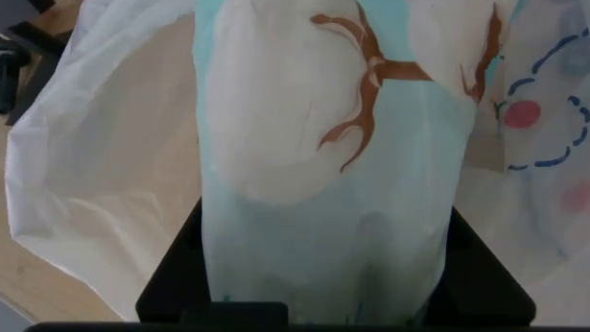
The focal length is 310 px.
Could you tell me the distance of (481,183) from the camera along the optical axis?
13.8 centimetres

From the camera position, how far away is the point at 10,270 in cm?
31.3

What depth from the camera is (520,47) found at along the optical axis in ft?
0.459

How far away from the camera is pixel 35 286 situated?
28.2cm

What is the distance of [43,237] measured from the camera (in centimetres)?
15.2

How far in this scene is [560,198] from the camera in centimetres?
12.4

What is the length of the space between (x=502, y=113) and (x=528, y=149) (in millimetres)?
18

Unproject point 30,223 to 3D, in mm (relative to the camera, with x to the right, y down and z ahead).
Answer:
(-125, 27, 148)

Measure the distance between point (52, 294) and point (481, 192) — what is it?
0.331m

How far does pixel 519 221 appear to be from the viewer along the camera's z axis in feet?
0.421

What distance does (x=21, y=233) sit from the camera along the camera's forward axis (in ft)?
0.476

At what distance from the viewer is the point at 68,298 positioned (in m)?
0.255

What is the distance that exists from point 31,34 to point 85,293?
382mm

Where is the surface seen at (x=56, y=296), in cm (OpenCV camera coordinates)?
(-20.2, 11.0, 26.4)

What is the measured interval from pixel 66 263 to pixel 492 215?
0.198 m

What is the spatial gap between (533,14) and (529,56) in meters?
0.018

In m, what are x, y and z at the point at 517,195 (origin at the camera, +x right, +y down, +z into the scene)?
(0.091, 0.012, 0.129)
